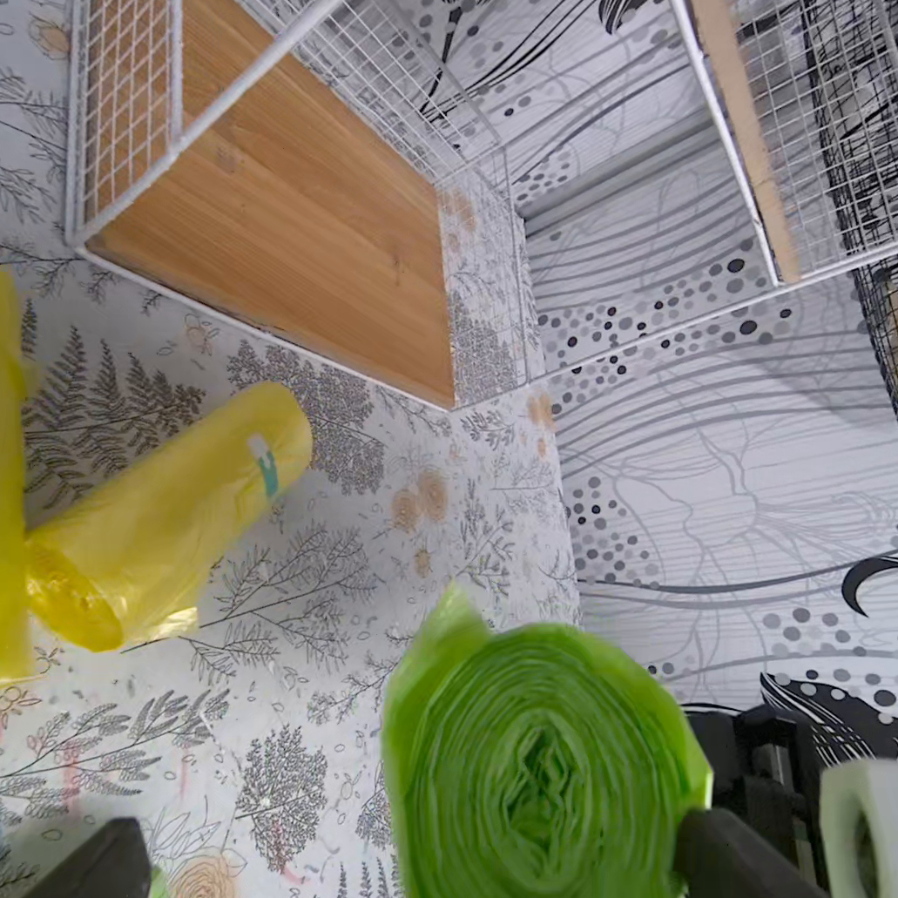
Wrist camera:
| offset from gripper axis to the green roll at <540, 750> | Right by 0.022 meters, up by 0.010 meters |
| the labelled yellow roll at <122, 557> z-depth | 0.209 meters |
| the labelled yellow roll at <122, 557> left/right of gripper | Left |
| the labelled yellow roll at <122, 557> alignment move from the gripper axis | Left by 0.101 meters, down by 0.022 meters |
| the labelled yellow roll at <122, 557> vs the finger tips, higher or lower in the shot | Higher |
